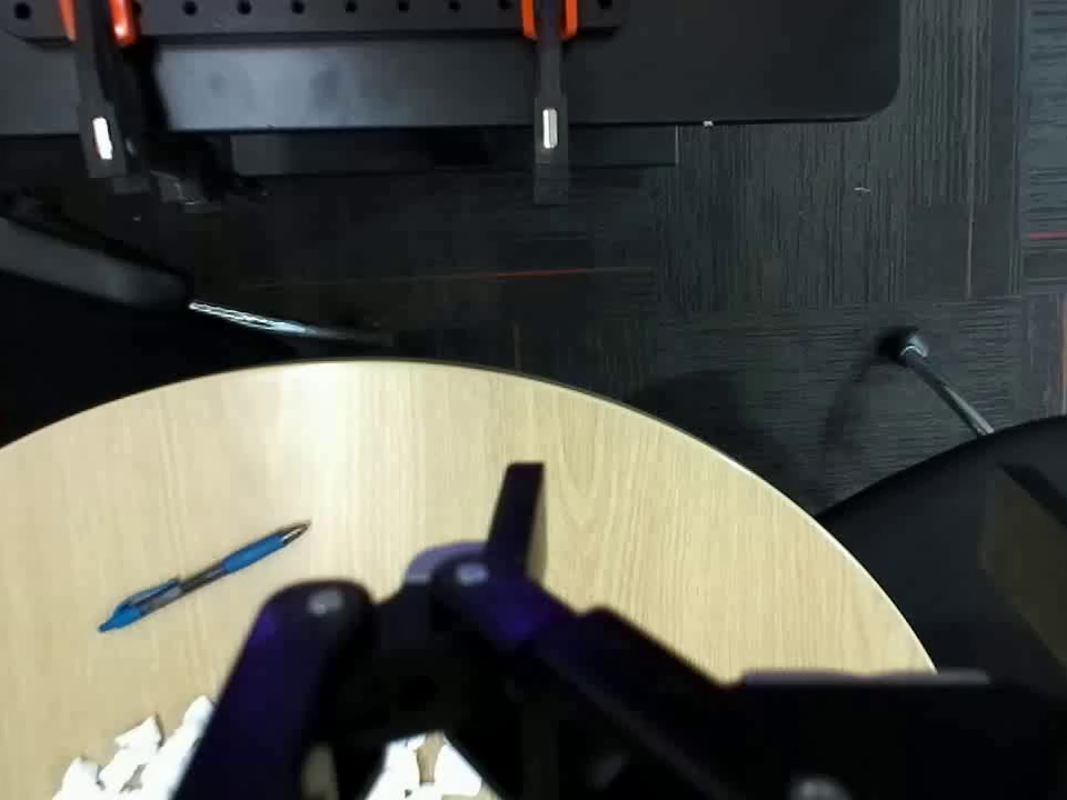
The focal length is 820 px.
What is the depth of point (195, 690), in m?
0.55
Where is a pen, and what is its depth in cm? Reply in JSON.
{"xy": [146, 601], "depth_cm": 53.6}
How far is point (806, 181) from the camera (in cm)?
142.6
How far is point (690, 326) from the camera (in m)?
1.44
